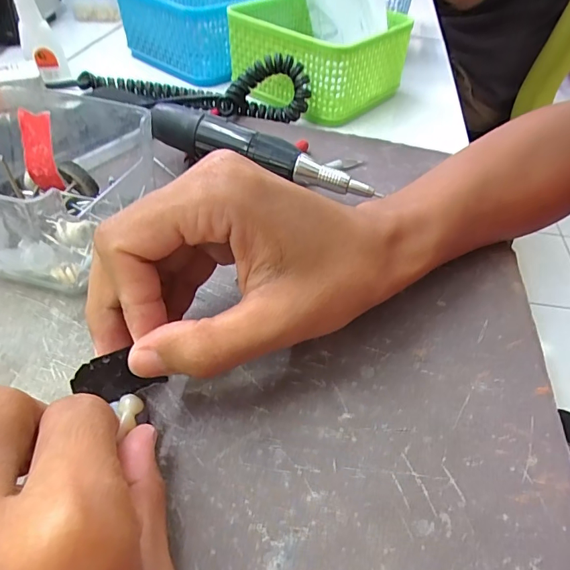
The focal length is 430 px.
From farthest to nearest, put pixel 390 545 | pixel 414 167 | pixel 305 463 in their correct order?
pixel 414 167 → pixel 305 463 → pixel 390 545

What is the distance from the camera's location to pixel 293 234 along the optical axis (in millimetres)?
157

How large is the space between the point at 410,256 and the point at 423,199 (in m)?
0.037

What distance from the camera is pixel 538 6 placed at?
35.30 inches

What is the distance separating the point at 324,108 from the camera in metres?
0.376

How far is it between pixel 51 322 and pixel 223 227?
0.388ft

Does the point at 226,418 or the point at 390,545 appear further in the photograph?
the point at 226,418

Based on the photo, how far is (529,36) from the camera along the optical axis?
0.961m

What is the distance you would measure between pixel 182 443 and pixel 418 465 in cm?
9.6

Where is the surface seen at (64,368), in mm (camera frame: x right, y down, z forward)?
(-98, 38, 196)

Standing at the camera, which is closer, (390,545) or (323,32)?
(390,545)

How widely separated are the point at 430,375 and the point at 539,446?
0.177 ft

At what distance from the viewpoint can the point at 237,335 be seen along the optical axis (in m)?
0.152

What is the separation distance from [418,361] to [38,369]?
0.175 metres

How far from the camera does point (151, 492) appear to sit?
13.8 cm

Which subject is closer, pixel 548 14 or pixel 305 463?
pixel 305 463

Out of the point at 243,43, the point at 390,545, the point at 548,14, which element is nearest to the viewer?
the point at 390,545

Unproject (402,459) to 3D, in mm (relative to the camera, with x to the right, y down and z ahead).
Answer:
(48, 71, 168)

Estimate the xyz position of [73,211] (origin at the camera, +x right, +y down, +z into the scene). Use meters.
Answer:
(-0.122, -0.042, 0.262)

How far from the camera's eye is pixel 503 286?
0.245 m

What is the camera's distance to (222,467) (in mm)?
166

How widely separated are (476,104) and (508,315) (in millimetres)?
1072

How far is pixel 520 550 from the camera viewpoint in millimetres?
144
